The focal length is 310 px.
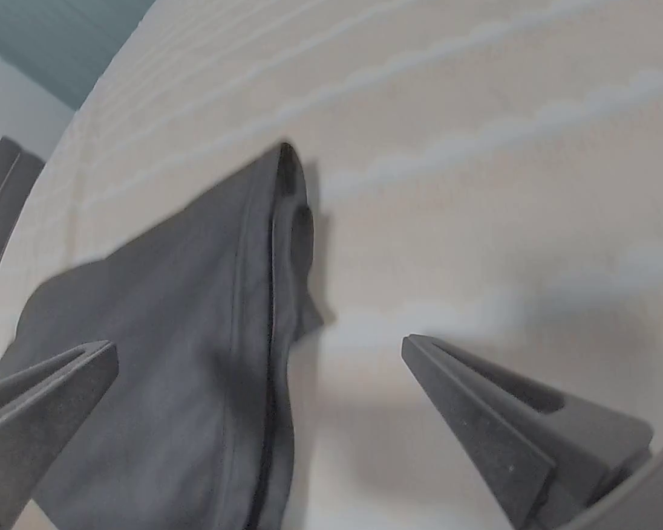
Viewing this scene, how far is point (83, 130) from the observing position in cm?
44.2

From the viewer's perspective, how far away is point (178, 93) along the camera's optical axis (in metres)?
0.292

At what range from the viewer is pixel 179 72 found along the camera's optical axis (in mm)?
318

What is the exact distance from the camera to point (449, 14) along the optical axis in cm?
16.8

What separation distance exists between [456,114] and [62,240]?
41.2 centimetres

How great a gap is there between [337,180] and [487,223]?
0.076 m

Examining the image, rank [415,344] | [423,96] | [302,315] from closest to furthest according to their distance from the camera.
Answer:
[415,344] < [302,315] < [423,96]

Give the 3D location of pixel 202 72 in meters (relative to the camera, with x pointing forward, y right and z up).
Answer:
(0.286, -0.138, 0.214)

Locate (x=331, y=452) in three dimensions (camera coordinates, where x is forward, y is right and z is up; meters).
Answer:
(0.118, 0.003, -0.072)

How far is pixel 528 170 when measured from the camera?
12.4 centimetres

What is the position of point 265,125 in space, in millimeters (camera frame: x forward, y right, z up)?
(203, -44, 98)

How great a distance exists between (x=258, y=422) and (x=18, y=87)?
2.451 meters

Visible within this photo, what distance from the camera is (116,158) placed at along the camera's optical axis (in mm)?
301

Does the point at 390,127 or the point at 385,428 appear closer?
the point at 385,428

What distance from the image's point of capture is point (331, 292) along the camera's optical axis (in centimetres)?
14.3

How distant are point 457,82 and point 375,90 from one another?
48mm

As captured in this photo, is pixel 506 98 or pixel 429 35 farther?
pixel 429 35

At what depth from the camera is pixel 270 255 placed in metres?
0.134

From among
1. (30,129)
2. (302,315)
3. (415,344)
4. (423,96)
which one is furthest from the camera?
(30,129)

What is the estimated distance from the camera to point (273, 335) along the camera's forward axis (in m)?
0.128

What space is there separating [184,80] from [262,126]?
0.647 feet

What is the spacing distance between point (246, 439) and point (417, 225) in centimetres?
11.0

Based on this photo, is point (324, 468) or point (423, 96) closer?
point (324, 468)
